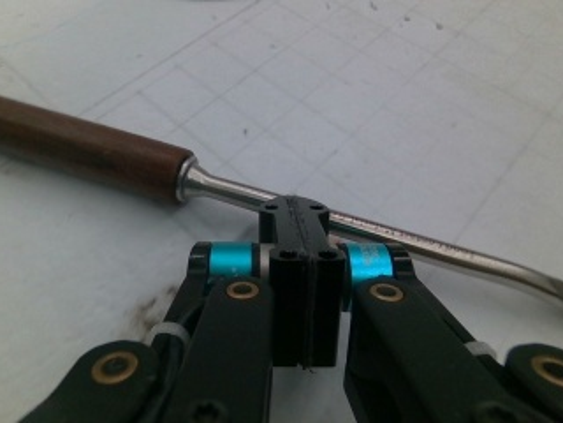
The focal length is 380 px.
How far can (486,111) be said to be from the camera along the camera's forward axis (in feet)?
0.49

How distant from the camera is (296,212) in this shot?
0.303 feet

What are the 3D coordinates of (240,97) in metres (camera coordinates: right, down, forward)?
(-0.016, -0.043, 0.143)

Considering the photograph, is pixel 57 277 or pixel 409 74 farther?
pixel 409 74

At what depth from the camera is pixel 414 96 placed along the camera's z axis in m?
0.15

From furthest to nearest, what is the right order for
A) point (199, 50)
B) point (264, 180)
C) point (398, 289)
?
point (199, 50)
point (264, 180)
point (398, 289)

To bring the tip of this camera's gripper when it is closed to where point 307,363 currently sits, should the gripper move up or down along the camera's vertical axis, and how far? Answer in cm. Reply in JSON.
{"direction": "down", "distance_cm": 2.4}

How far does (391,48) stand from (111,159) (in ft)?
0.40

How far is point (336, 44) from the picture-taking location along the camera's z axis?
0.16m

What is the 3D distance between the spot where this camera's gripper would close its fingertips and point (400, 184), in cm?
4.4

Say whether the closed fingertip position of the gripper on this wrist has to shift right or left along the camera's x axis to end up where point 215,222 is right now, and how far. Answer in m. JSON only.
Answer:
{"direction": "left", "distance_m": 0.021}

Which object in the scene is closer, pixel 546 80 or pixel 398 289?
pixel 398 289

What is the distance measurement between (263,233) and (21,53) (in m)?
0.13

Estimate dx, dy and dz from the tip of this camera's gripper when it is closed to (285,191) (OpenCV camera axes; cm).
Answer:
(0.0, -1.4, 1.0)

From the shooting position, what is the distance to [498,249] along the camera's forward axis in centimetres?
11.9

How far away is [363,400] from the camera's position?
0.07 meters

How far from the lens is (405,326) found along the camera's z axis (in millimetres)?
62

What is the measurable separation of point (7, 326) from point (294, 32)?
14.9cm

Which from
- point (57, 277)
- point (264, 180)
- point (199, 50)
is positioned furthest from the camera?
point (199, 50)

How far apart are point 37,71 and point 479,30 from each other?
0.609 ft

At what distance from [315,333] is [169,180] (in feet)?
0.20

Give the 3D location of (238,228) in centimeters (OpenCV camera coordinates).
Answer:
(-1.3, 0.5, 11.4)

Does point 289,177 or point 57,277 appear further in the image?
point 289,177

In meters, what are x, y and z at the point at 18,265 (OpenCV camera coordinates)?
(-0.076, 0.016, 0.104)

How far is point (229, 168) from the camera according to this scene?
127 mm

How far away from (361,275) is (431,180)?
0.213ft

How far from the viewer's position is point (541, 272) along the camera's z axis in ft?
0.38
